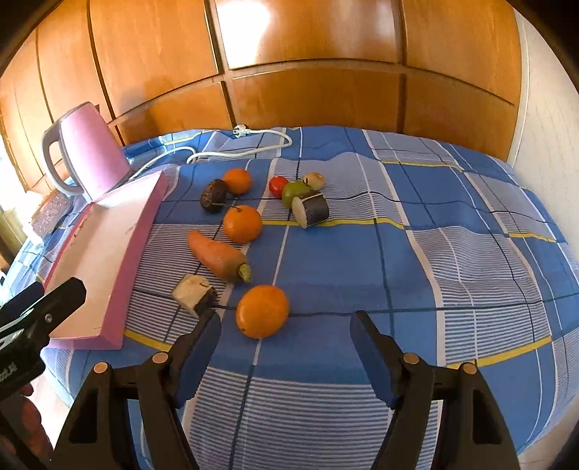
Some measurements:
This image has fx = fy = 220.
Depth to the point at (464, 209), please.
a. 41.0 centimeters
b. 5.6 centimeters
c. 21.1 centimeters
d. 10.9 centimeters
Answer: c
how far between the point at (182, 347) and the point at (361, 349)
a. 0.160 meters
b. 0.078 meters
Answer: b
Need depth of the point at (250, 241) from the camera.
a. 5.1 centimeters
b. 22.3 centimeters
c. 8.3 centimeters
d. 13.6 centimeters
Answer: b
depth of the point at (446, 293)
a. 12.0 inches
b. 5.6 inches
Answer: b
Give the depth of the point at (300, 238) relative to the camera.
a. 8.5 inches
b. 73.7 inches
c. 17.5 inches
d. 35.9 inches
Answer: a
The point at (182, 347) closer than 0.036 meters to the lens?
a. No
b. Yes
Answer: a
